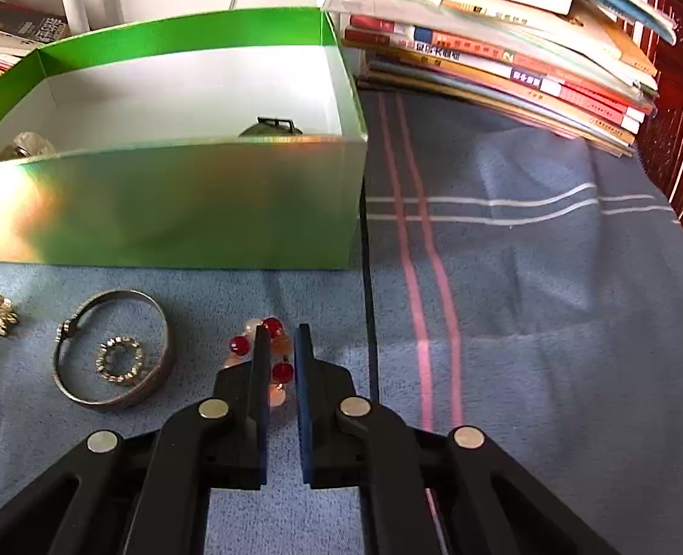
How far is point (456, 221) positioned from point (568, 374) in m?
0.103

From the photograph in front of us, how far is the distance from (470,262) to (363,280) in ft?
0.185

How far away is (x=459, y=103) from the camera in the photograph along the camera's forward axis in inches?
10.52

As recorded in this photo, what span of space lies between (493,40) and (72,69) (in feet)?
1.181

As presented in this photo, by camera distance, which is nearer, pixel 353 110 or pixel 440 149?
pixel 353 110

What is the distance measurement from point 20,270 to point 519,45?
0.372 metres

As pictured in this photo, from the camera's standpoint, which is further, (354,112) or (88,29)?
(88,29)

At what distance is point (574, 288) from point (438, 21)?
19.9 centimetres

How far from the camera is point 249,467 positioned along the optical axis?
0.207ft

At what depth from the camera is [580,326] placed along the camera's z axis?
0.162m

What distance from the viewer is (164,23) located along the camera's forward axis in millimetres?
217

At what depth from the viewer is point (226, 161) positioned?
0.117 m

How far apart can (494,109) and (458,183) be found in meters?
0.117

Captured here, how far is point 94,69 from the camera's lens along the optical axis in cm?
23.4

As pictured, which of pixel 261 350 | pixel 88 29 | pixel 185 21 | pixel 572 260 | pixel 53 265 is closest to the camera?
pixel 261 350

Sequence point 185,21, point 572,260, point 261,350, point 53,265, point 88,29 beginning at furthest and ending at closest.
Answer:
point 88,29
point 185,21
point 572,260
point 53,265
point 261,350

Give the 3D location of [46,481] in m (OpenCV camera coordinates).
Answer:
(-0.051, 0.040, 0.044)

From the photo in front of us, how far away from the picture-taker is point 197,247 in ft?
0.500

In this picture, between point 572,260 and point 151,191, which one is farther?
point 572,260

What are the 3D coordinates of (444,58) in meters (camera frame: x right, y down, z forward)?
(0.095, -0.183, 0.268)

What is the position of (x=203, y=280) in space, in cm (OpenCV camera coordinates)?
(-6.4, 0.2, 16.4)

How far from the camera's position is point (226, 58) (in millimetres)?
255

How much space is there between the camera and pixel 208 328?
0.494 feet
